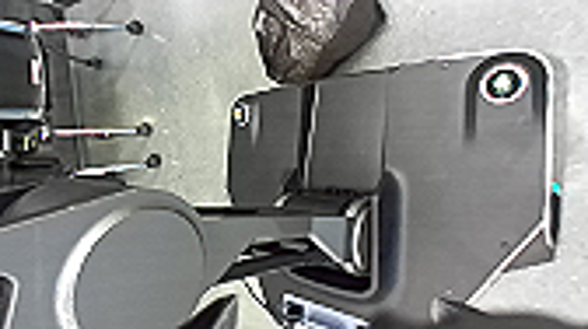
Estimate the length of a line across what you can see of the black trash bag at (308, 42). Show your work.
Physical size ≈ 26.5 cm
Edge pixels: (260, 42), (362, 42)
Apparent size = 362 - 260 = 102 px
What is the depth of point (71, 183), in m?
0.257
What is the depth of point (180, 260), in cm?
25.8
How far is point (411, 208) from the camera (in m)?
0.513
